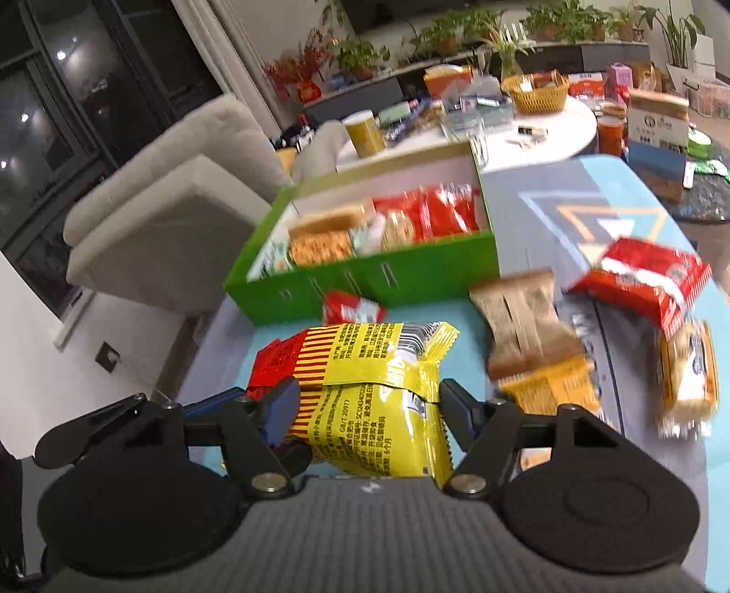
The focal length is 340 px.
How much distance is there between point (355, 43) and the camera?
5.826 ft

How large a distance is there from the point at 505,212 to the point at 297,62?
229.9 centimetres

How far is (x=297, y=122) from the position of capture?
7.223ft

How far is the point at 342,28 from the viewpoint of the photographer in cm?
177.5

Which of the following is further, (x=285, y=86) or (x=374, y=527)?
(x=285, y=86)

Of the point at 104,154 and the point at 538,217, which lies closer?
the point at 538,217

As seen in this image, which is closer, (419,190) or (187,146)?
(419,190)

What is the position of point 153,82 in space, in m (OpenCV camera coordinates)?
(-1.180, -1.211, 1.283)

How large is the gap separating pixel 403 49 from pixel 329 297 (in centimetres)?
237.5

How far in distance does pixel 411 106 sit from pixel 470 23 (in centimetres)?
147.1

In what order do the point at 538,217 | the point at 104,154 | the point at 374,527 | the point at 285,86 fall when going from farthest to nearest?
the point at 285,86
the point at 104,154
the point at 538,217
the point at 374,527

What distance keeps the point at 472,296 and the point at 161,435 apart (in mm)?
249

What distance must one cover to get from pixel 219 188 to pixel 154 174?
0.167m

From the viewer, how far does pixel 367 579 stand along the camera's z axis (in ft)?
0.112

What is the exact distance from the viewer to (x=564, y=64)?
62.50 inches

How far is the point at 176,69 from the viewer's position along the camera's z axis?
4.770 feet

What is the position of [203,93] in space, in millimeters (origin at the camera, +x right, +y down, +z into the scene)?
(-1080, -1372, 1712)

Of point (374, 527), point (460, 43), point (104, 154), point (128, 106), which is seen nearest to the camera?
point (374, 527)

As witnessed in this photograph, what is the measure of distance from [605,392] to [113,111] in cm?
200.6

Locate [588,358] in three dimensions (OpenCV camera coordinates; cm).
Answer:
(16.4, 4.1, 21.2)

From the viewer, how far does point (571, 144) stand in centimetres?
58.8

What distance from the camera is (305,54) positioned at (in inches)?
73.33

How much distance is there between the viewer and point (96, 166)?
1.004m
